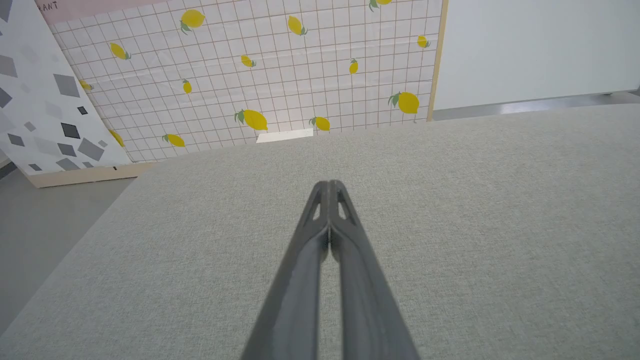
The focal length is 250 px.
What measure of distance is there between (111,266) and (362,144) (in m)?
0.370

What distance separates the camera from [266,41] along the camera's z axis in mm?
799

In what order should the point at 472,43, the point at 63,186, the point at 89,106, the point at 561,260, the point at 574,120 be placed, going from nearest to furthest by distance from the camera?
the point at 561,260 → the point at 574,120 → the point at 89,106 → the point at 472,43 → the point at 63,186

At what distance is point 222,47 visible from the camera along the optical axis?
2.637 feet

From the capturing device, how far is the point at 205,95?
2.942 ft

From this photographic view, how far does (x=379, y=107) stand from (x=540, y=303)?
851 millimetres

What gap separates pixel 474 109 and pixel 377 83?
1.949 ft

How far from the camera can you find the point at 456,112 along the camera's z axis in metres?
1.153

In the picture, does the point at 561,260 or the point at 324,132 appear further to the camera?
the point at 324,132

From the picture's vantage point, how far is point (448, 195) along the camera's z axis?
278mm

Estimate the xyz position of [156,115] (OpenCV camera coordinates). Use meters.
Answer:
(-0.634, -0.217, 0.936)

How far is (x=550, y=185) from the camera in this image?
10.70 inches

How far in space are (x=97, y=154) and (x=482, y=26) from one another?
5.609 ft

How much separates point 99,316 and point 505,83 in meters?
1.474

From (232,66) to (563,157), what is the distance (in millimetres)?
889

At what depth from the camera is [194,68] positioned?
0.838 metres

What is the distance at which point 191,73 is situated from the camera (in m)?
0.848

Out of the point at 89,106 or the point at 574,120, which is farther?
the point at 89,106

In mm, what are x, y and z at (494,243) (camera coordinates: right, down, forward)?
(164, 68, 223)

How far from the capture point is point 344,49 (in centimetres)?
82.4

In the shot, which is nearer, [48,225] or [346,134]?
[346,134]

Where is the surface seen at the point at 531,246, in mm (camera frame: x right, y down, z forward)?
(195, 70, 216)

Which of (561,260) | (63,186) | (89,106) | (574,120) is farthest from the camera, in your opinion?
(63,186)
